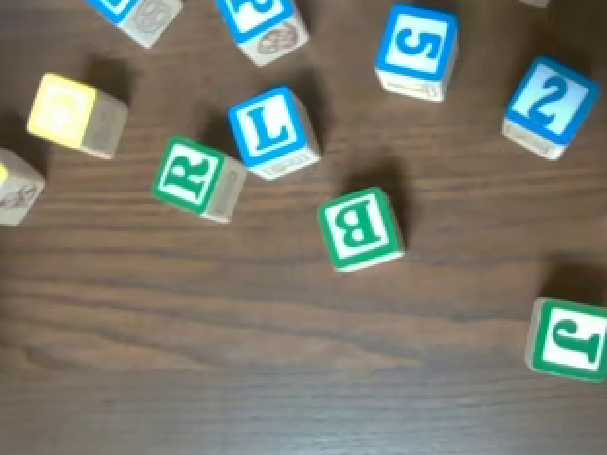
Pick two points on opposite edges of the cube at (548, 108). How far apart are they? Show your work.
Physical span ≈ 3.1 cm
Opposite edges: (515, 92), (581, 125)
Apparent span = √((581 − 515)² + (125 − 92)²) = 74 px
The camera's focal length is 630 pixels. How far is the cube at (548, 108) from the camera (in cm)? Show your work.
Depth = focal length × physical span ÷ apparent span = 630 × 3.1 ÷ 74 = 26.4 cm
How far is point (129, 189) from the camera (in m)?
0.325
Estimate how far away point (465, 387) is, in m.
0.296
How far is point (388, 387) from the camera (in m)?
0.302
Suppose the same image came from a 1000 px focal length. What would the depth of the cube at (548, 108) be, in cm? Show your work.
Depth = focal length × physical span ÷ apparent span = 1000 × 3.1 ÷ 74 = 41.9 cm
